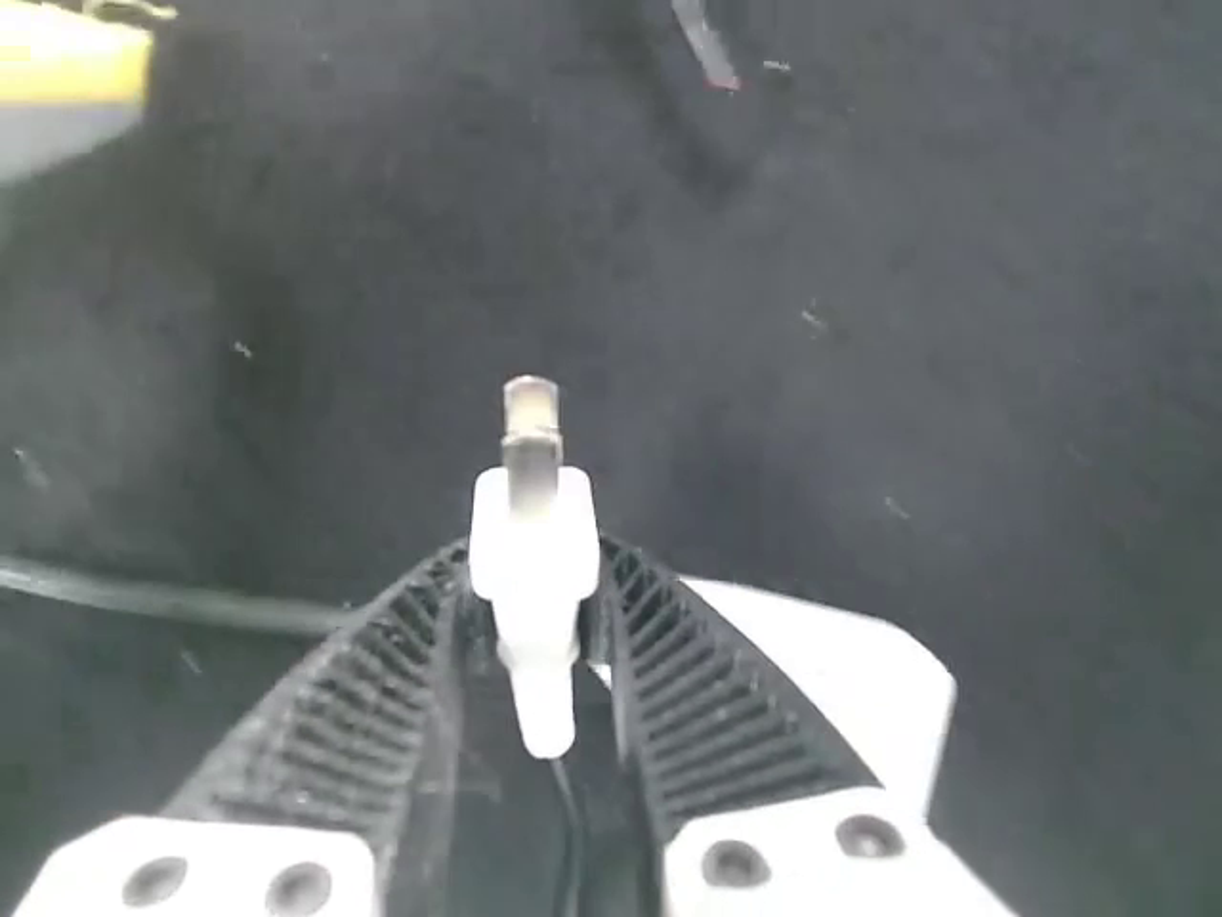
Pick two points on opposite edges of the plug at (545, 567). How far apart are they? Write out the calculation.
Physical span ≈ 1.8 cm
Edges: (470, 567), (598, 567)
Span in pixels = 598 - 470 = 128 px
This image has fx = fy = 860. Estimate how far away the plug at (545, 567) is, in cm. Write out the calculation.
Distance from the camera = focal length × physical span / span in pixels = 860 × 1.8 / 128 = 12.1 cm
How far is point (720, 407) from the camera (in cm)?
16.1
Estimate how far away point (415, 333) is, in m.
0.161
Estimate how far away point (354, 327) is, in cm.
16.1
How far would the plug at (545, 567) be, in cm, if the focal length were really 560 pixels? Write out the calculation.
Distance from the camera = focal length × physical span / span in pixels = 560 × 1.8 / 128 = 7.9 cm
